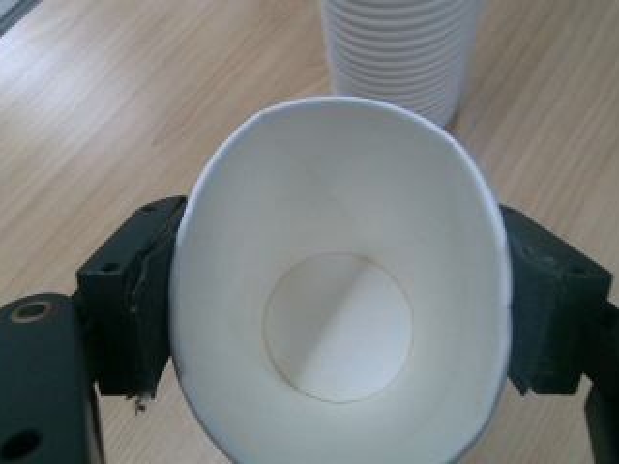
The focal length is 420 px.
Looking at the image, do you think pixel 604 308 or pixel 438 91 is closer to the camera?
pixel 604 308

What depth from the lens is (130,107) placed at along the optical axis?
28.7 centimetres

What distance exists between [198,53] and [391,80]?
0.544 ft

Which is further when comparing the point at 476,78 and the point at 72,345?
the point at 476,78

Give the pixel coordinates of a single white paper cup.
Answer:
(337, 290)

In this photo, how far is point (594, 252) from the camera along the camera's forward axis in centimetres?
19.8

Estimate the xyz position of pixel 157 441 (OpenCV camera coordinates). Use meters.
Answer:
(-0.071, 0.099, 0.194)

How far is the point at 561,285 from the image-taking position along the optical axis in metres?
0.070

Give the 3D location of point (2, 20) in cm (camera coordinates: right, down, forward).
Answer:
(-110.3, -76.2, 146.7)

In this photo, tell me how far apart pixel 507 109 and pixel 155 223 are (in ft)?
0.719

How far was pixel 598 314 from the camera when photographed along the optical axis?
0.071 metres

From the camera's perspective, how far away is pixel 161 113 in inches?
11.03

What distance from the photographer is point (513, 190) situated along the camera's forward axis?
217 mm

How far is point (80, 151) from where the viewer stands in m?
0.278

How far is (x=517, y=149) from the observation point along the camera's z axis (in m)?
0.226

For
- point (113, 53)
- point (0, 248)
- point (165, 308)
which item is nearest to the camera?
point (165, 308)

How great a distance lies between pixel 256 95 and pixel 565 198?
188mm

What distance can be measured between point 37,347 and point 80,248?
0.210 metres
